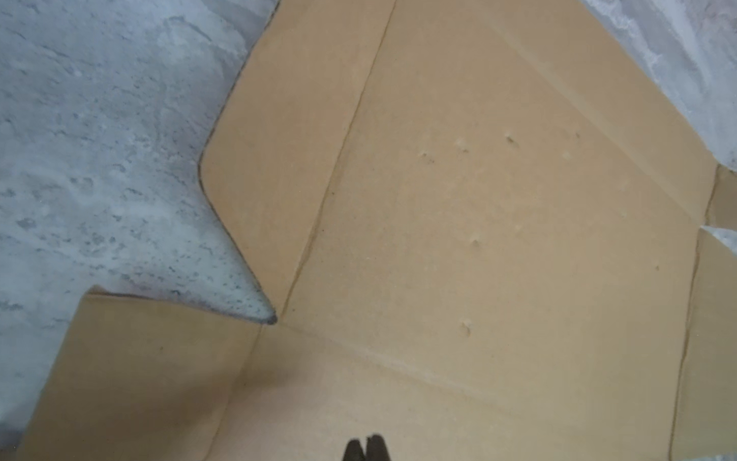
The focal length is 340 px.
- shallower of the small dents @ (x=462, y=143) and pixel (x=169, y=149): pixel (x=169, y=149)
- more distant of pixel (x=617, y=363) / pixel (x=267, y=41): pixel (x=617, y=363)
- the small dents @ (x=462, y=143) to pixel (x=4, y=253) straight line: 17 centimeters
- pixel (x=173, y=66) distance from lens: 12 centimeters
